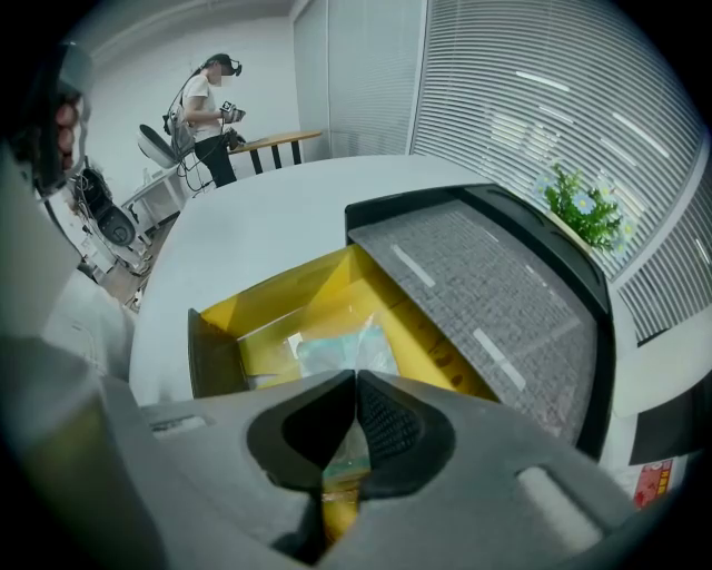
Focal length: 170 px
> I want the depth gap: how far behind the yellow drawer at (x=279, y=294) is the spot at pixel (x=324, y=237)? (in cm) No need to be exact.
9 cm more distance.
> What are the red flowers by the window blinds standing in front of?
The flowers in front of the blinds are pale blue, not red.
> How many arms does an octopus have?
Eight arms
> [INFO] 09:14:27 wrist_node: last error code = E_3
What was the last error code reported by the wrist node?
The last error code reported was E_3.
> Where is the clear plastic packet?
In the yellow box
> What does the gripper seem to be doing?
Handling a plastic packet at an open box
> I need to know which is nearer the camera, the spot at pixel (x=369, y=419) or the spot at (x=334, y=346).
Going with the spot at pixel (x=369, y=419).
